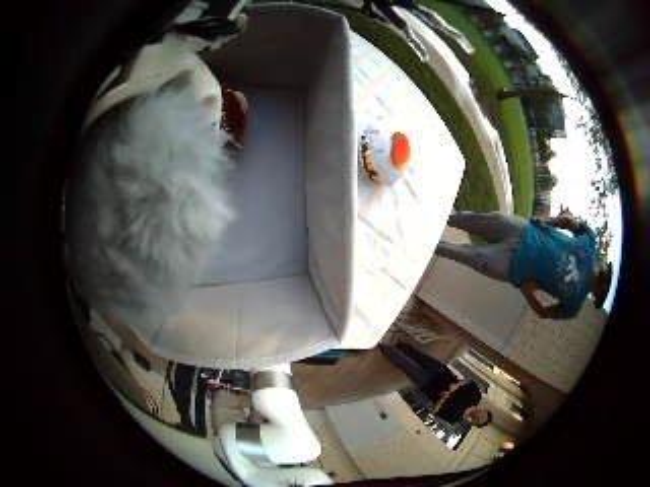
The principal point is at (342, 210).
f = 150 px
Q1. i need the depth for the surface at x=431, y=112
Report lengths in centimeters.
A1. Its depth is about 32 centimeters.

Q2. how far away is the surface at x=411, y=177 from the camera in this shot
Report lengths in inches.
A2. 13 inches from the camera.

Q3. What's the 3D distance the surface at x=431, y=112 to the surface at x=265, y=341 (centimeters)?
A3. 58 centimeters or so.

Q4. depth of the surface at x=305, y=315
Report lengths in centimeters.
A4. Approximately 16 centimeters.

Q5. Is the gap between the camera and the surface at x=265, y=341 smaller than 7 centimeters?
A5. no

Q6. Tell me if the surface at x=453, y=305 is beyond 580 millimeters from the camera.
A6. yes

